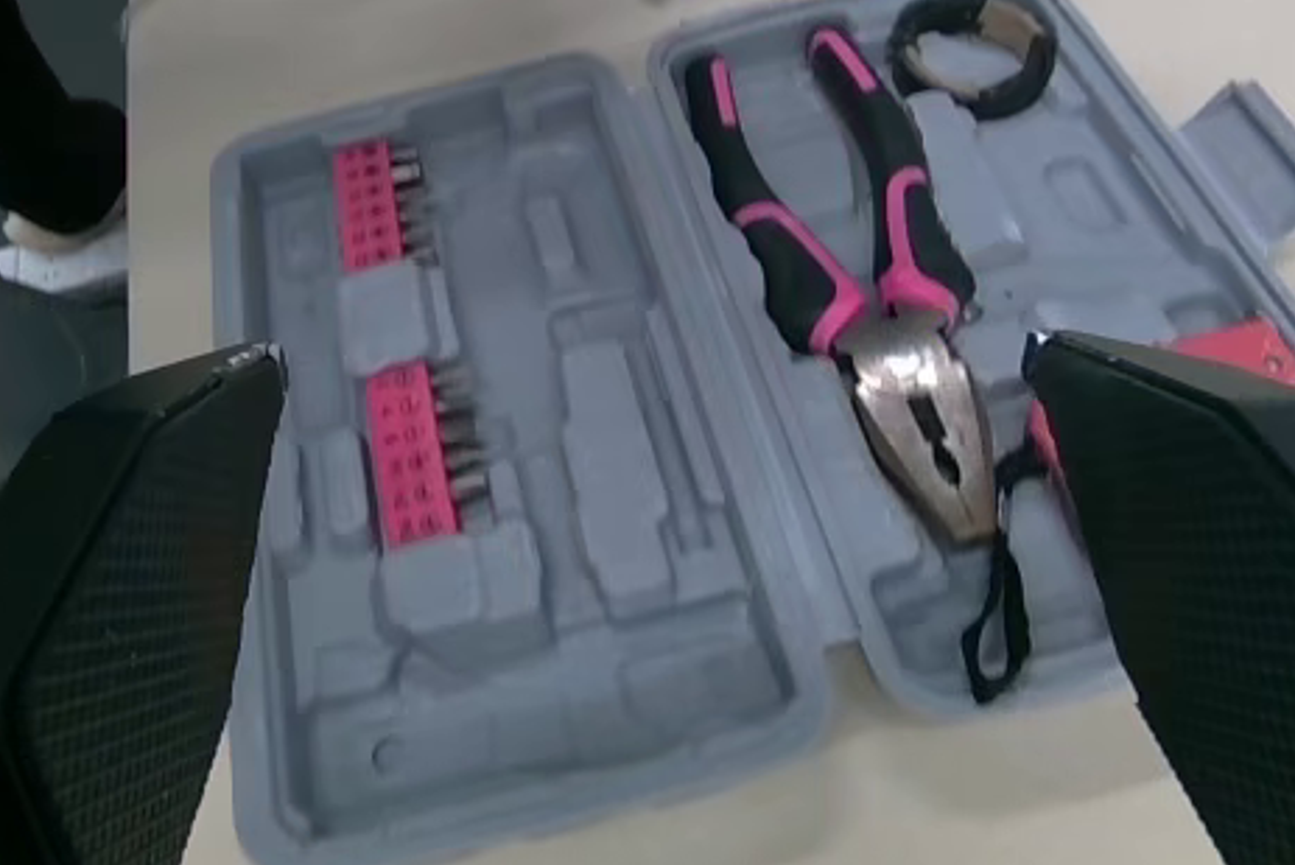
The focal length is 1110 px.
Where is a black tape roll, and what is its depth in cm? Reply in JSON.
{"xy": [983, 15], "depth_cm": 32.0}
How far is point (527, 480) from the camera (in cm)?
25.8
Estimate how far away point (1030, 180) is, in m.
0.287
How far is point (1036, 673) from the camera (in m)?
0.210
